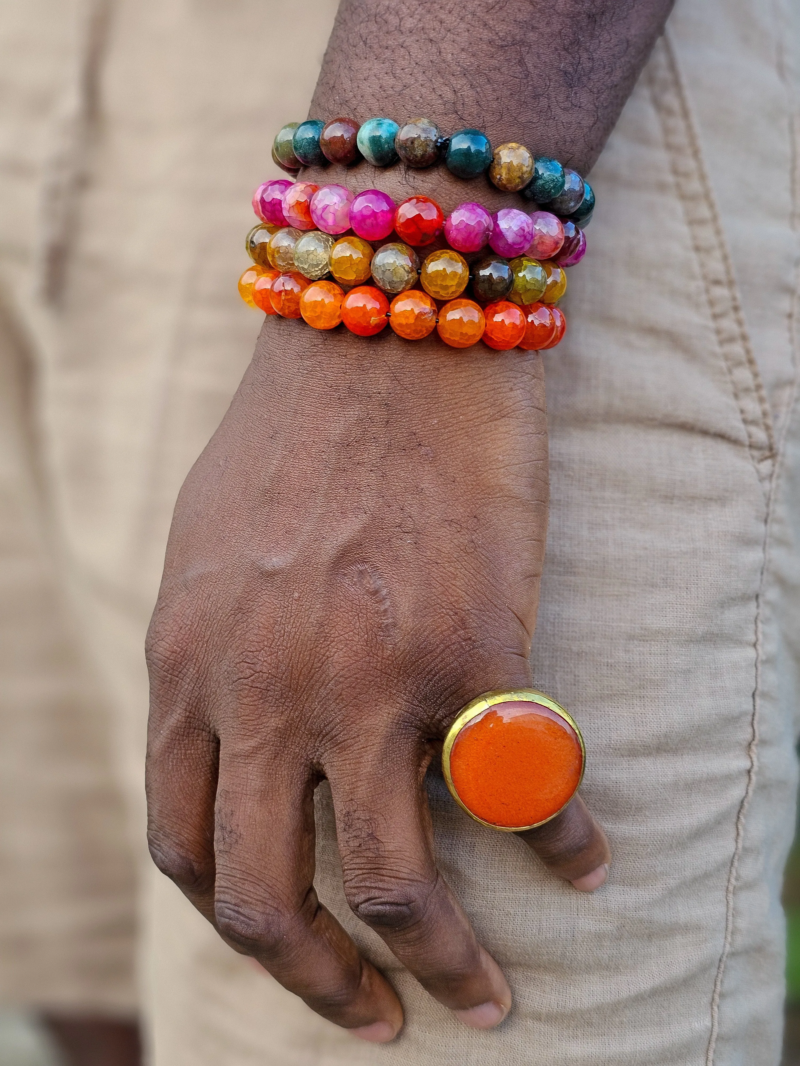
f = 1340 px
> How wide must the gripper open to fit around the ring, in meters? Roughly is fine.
0.03 m
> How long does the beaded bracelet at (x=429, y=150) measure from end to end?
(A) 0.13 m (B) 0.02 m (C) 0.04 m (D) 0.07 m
(D) 0.07 m
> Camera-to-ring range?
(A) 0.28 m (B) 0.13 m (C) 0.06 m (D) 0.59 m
(A) 0.28 m
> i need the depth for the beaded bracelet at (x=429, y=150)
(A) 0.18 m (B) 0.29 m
(B) 0.29 m
